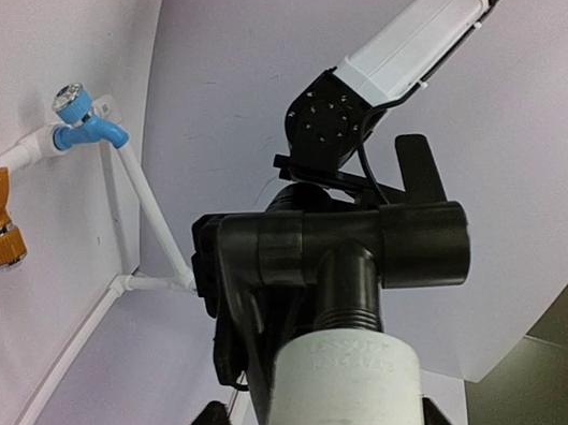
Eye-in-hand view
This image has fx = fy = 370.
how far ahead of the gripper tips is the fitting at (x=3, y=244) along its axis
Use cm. roughly 13.0 cm
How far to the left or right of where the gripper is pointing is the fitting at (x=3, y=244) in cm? 25.2 cm left
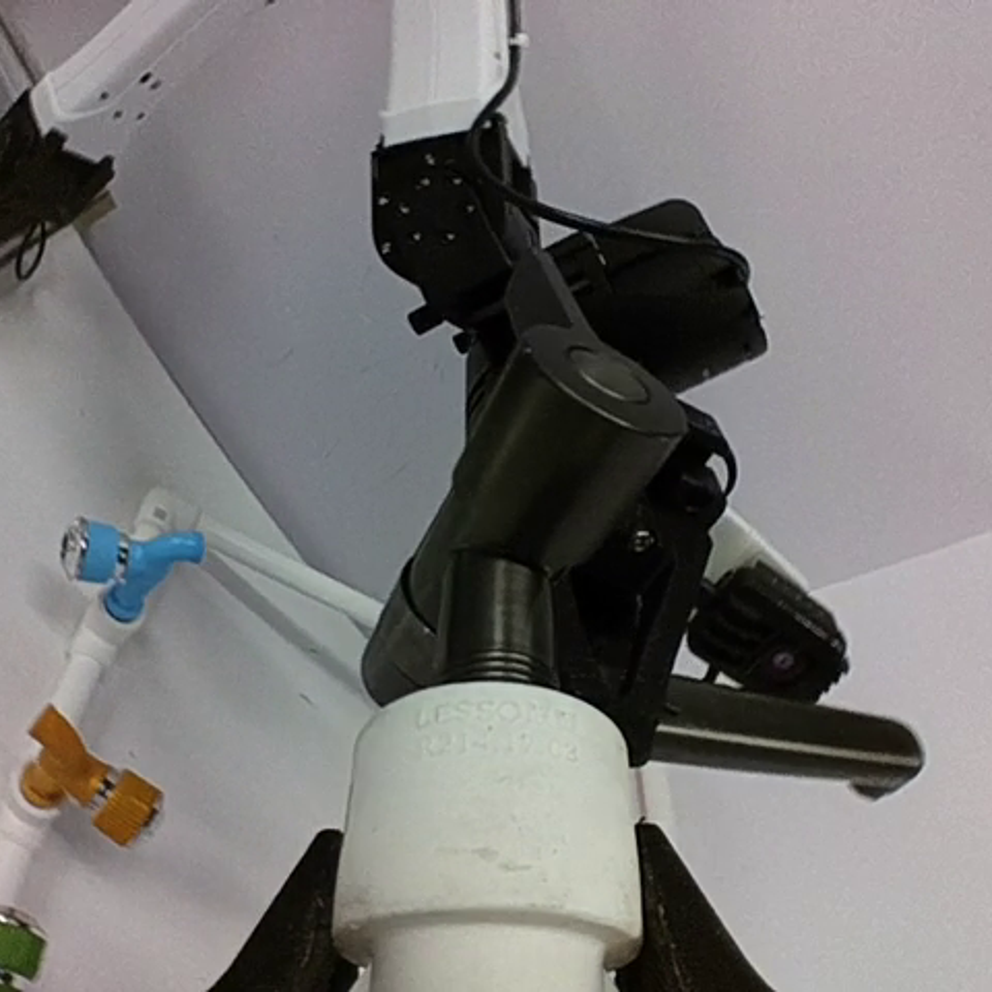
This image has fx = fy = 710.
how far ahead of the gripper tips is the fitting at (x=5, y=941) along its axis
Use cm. roughly 4.8 cm
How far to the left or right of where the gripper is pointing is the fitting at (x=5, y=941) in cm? 21.3 cm left
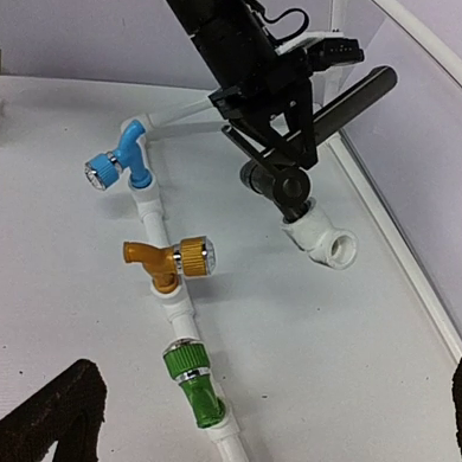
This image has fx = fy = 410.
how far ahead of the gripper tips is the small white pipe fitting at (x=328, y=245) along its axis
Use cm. roughly 21.8 cm
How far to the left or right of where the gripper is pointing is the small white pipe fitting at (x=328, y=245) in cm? 4.0 cm right
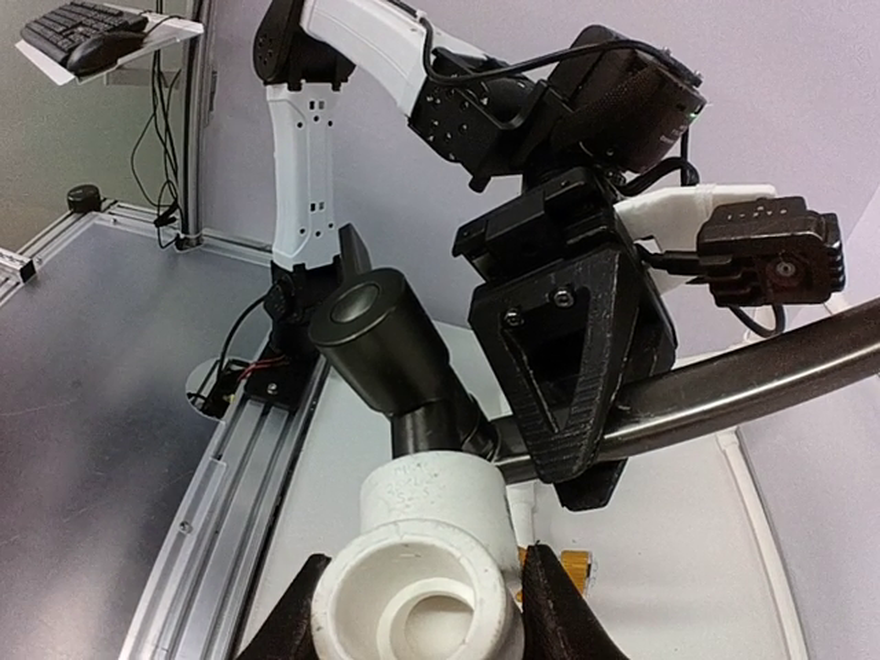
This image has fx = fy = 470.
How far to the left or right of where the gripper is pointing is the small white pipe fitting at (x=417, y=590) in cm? 0.5 cm left
